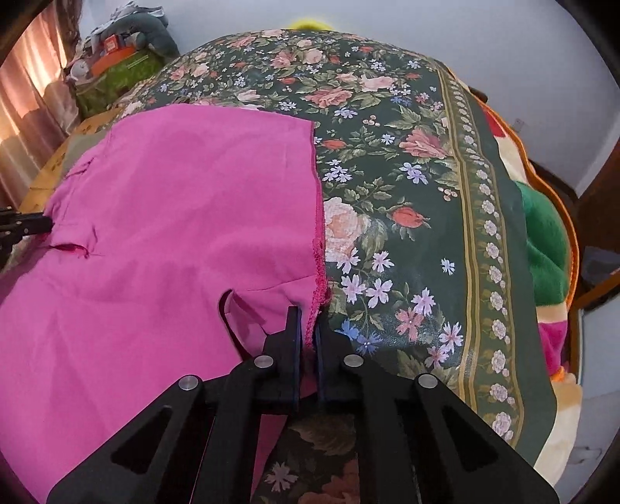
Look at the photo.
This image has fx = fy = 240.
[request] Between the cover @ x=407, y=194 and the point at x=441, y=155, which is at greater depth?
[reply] the point at x=441, y=155
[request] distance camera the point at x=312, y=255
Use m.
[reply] approx. 0.130 m
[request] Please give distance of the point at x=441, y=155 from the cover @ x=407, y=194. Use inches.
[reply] approx. 3.1 in
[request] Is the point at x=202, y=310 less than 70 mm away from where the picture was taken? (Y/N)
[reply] N
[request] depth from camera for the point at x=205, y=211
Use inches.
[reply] approx. 5.9 in
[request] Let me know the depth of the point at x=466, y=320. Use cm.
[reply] approx. 9.8 cm
